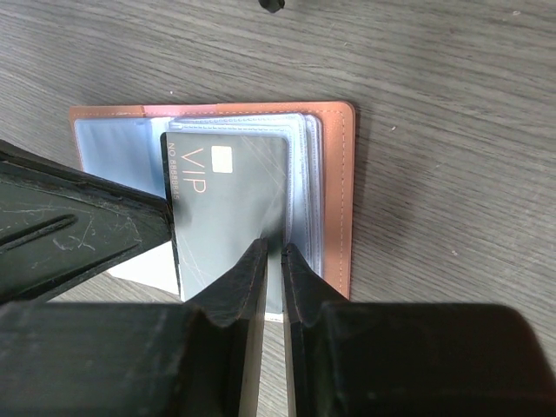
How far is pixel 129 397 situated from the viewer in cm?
2.9

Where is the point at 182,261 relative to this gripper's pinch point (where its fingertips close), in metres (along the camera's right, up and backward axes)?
(-0.046, -0.008, -0.020)

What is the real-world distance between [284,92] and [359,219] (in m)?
0.06

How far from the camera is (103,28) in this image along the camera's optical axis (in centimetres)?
17.2

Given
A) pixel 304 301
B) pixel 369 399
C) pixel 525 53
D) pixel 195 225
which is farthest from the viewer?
pixel 195 225

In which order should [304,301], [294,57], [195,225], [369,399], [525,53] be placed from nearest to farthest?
[369,399]
[304,301]
[525,53]
[294,57]
[195,225]

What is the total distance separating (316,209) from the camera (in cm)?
14.1

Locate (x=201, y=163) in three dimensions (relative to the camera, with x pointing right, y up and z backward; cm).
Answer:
(-3.4, 1.9, -14.8)

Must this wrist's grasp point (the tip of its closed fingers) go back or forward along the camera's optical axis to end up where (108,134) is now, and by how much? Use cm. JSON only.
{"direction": "forward", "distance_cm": 2.8}

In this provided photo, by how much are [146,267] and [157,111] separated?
8.5cm

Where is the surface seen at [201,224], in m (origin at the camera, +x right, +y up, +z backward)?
(-0.036, -0.008, -0.158)

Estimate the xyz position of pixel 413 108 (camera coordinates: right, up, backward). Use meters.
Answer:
(0.048, 0.036, -0.122)

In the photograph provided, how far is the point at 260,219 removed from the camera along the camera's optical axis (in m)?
0.15

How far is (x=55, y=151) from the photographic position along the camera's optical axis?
0.700 ft

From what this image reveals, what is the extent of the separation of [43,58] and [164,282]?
0.15 m

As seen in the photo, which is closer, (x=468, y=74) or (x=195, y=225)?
(x=468, y=74)

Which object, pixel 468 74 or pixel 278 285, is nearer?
pixel 468 74

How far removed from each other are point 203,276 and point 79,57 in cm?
13.8

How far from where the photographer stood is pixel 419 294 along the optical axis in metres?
0.14

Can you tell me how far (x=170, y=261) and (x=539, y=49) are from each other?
176mm

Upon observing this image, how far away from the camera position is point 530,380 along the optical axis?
3.0cm

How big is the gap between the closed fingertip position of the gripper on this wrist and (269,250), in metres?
0.002

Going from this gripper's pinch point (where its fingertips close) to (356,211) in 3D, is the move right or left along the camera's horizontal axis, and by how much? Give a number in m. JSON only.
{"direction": "right", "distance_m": 0.035}

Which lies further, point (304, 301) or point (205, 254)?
point (205, 254)

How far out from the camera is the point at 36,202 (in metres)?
0.12

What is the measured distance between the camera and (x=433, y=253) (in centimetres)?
13.2

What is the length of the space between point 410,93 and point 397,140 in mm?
17
